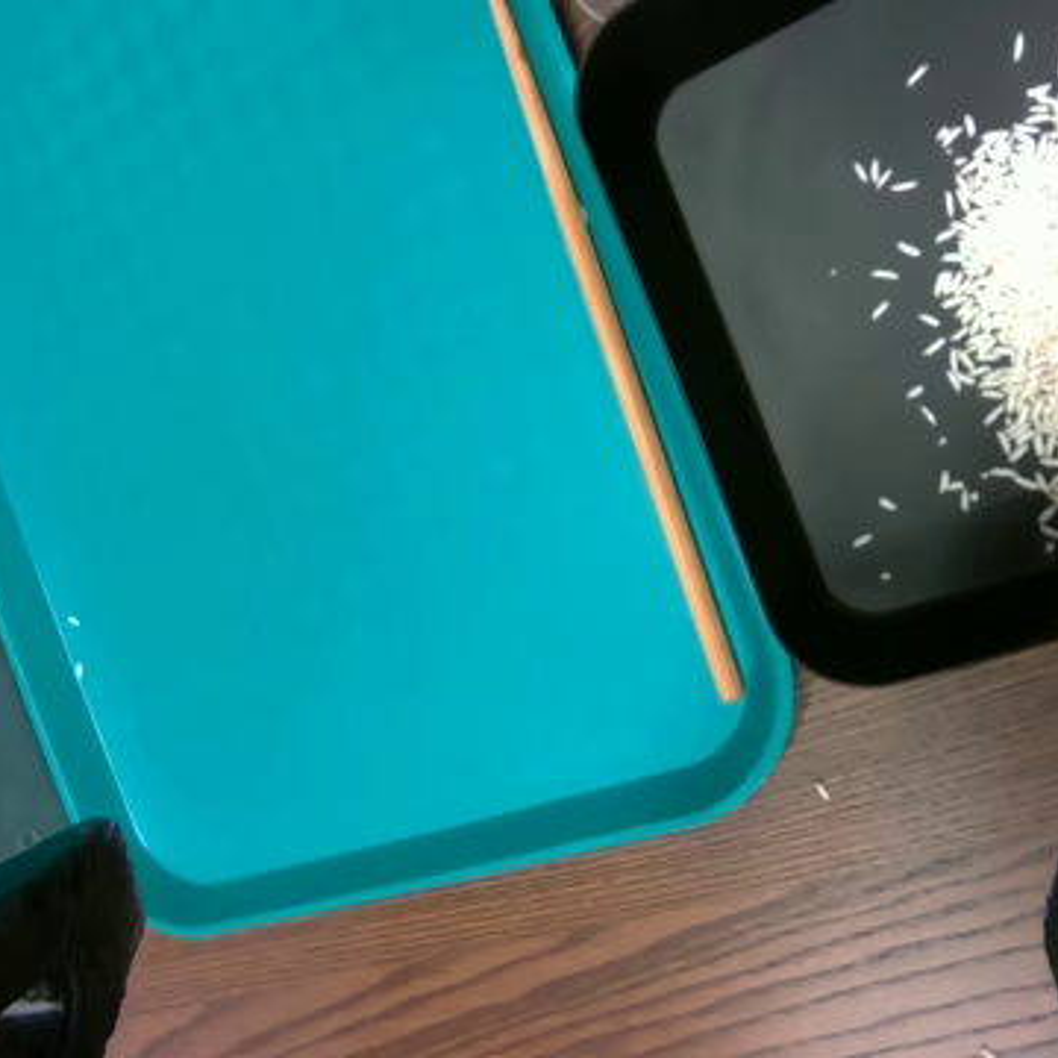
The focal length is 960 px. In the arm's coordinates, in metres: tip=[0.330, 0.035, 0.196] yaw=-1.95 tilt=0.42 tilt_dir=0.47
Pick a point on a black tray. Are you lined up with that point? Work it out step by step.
Black tray: at (821, 445)
Where the gripper would land: (808, 544)
Offset right in the picture ≈ 0.002 m
Offset up in the picture ≈ 0.029 m
Picture right, in the arm's axes = (cos(yaw), sin(yaw)) = (cos(-1.95), sin(-1.95)) = (-0.370, -0.929)
Picture up, in the arm's axes = (-sin(yaw), cos(yaw)) = (0.929, -0.370)
Move = offset right * picture right + offset up * picture up = 0.002 * (-0.370, -0.929) + 0.029 * (0.929, -0.370) = (0.026, -0.013) m
New position = tip + move = (0.330, 0.035) + (0.026, -0.013) = (0.356, 0.022) m
Distance to move = sqrt(0.026^2 + (-0.013)^2) = 0.029 m
Lined up (within 0.02 m)? 0.029 >= 0.02, so no
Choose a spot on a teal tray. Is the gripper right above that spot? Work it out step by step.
Teal tray: at (195, 207)
Where the gripper would land: (808, 544)
Offset right in the picture ≈ -0.220 m
Offset up in the picture ≈ 0.107 m
Picture right, in the arm's axes = (cos(yaw), sin(yaw)) = (cos(-1.95), sin(-1.95)) = (-0.370, -0.929)
Picture up, in the arm's axes = (-sin(yaw), cos(yaw)) = (0.929, -0.370)
Move = offset right * picture right + offset up * picture up = -0.220 * (-0.370, -0.929) + 0.107 * (0.929, -0.370) = (0.181, 0.165) m
New position = tip + move = (0.330, 0.035) + (0.181, 0.165) = (0.511, 0.200) m
Distance to move = sqrt(0.181^2 + 0.165^2) = 0.245 m
Lined up (within 0.02 m)? 0.245 >= 0.02, so no
